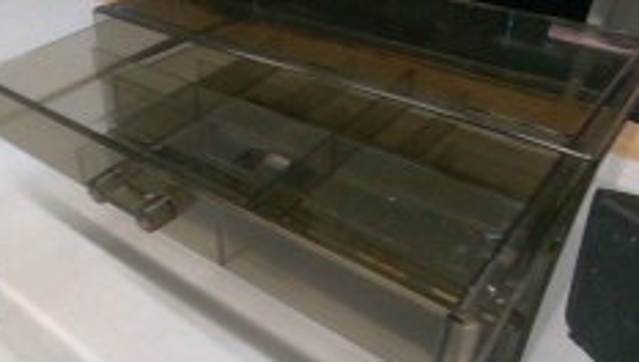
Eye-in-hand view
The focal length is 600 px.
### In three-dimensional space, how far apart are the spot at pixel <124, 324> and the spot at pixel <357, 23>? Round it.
8 in

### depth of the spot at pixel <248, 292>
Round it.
11 in

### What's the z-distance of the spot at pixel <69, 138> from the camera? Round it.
8 in

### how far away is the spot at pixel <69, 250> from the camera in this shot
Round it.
11 in

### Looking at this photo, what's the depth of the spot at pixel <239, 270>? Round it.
7 in

